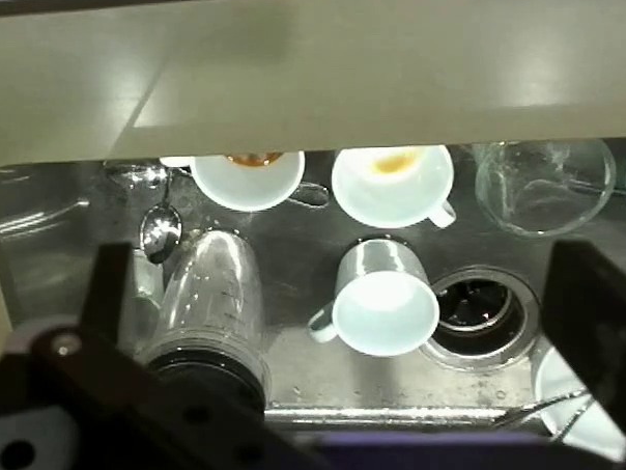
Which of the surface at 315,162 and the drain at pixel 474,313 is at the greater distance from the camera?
The drain at pixel 474,313 sits farther back.
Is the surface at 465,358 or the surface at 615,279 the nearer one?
The surface at 615,279 is nearer the lens.
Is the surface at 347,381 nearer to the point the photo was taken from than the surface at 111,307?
No.
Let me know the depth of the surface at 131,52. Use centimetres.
It's roughly 42.1cm from the lens.
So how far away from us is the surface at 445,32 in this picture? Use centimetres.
About 41.5cm from the camera.
